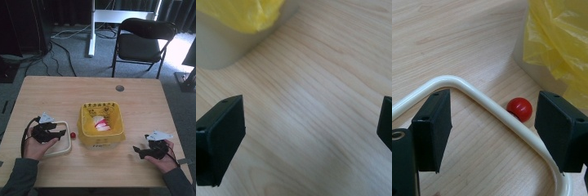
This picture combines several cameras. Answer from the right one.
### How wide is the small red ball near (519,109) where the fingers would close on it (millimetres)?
About 24 mm

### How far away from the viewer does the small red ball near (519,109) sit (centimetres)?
About 16.4 cm

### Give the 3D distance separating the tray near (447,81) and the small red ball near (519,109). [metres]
About 0.075 m

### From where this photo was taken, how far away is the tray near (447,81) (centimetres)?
About 17.7 cm

